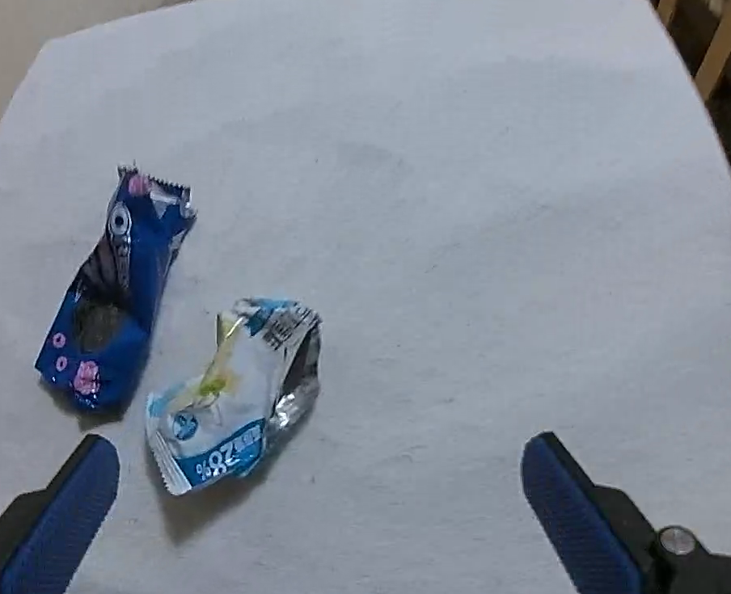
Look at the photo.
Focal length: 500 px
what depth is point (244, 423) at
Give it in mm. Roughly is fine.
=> 183 mm.
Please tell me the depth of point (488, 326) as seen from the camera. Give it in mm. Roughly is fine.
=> 218 mm.
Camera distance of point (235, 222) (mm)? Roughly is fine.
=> 252 mm.
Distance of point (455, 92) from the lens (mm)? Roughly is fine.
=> 273 mm.
